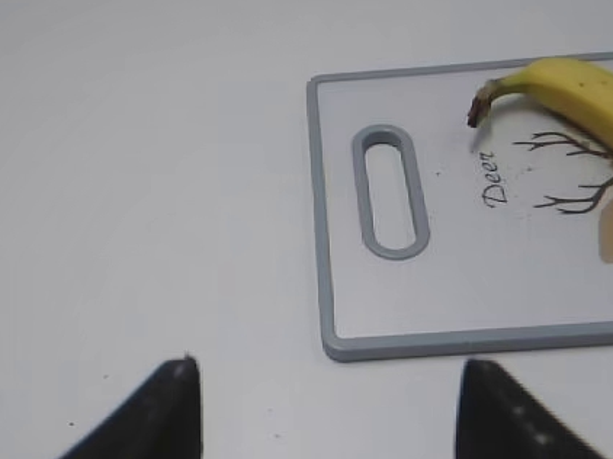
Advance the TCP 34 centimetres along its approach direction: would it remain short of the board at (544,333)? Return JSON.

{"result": false}

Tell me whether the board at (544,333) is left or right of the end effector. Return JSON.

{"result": "right"}

